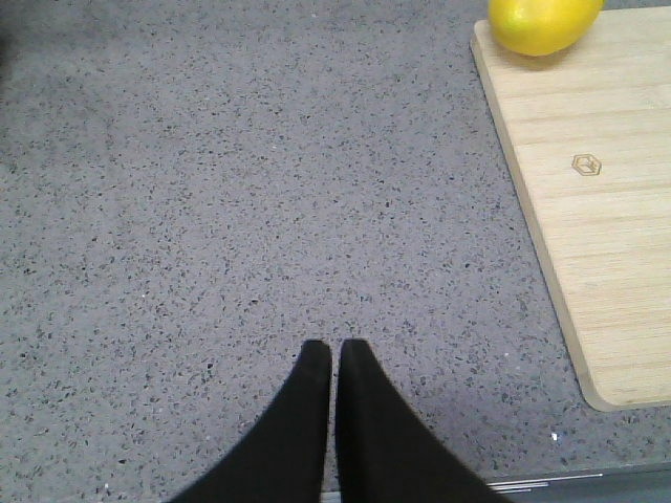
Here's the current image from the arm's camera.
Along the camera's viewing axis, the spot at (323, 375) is 95 mm out.
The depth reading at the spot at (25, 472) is 255 mm.
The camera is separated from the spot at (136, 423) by 265 mm.
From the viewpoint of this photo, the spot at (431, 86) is 376 mm away.
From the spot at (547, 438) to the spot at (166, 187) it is 264 mm.
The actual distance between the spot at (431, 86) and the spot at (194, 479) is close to 291 mm.
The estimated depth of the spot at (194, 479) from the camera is 251 mm.
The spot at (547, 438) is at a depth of 257 mm.
